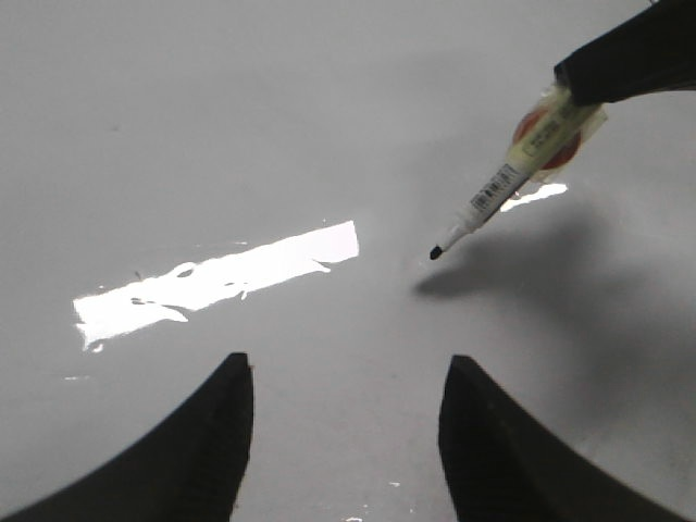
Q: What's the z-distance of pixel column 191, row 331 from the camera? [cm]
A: About 22.7 cm.
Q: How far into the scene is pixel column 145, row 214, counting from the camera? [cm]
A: About 24.4 cm.
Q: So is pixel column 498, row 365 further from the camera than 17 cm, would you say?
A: Yes.
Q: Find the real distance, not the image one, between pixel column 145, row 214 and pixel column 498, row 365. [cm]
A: About 18.5 cm.
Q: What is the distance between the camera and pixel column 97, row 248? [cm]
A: About 23.0 cm.
